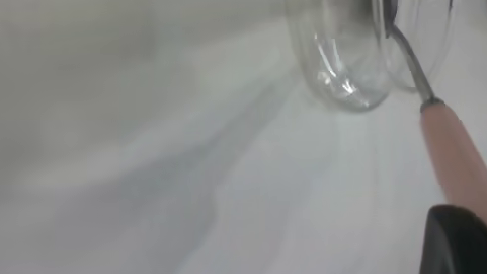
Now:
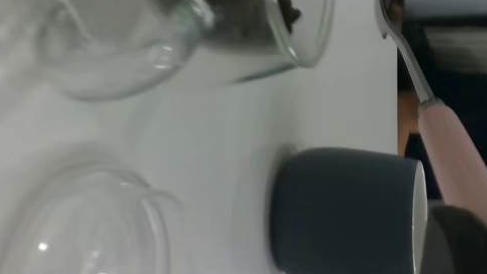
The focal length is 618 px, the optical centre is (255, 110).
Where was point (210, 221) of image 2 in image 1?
out of view
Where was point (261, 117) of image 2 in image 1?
out of view
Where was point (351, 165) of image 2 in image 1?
out of view
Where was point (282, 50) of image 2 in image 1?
out of view
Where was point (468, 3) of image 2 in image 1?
out of view
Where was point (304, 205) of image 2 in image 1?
out of view
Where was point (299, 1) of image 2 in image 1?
out of view
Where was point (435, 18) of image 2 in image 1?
out of view
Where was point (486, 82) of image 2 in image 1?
out of view
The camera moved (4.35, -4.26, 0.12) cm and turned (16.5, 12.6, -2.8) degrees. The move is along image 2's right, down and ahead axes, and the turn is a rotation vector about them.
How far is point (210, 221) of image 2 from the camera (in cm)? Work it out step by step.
Match in image 1: out of view, so can't triangulate
Estimated depth ≈ 31.1 cm
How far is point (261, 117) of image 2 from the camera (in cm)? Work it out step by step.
Match in image 1: out of view, so can't triangulate
Estimated depth ≈ 37.7 cm
